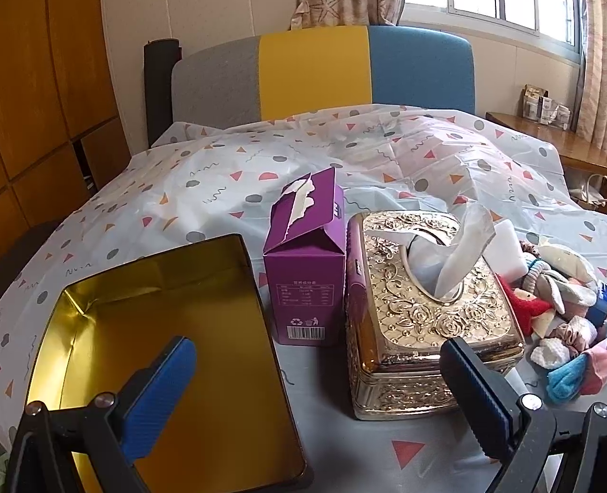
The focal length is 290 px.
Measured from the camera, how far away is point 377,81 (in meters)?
0.821

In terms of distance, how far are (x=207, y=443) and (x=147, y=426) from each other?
0.172 metres

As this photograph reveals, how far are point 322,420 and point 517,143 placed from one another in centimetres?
82.5

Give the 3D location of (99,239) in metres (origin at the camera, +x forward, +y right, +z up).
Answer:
(0.468, -0.397, 0.015)

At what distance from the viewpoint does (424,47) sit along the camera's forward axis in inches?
29.61

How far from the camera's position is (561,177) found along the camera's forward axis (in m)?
0.575

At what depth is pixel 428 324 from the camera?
0.164m

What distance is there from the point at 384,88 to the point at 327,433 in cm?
94.4

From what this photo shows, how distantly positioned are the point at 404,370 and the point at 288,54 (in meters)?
0.996

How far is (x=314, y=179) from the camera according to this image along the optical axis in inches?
10.08

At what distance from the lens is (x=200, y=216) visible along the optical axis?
465mm

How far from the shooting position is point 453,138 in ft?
1.810

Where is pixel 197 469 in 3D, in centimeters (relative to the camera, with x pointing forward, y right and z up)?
(17.4, -8.9, -17.9)

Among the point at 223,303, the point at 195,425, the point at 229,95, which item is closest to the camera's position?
the point at 195,425

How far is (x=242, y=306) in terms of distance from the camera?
1.043 ft

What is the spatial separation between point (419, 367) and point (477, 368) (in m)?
0.083

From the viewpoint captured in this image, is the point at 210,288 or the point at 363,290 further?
the point at 210,288

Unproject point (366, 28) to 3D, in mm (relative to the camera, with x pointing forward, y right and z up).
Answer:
(776, 203, 745)

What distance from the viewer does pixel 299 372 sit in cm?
24.9

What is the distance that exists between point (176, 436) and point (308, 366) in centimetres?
14.0

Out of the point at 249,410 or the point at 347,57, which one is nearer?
the point at 249,410

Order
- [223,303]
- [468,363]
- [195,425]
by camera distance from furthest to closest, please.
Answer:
[223,303] > [195,425] > [468,363]

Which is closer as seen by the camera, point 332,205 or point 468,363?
point 468,363
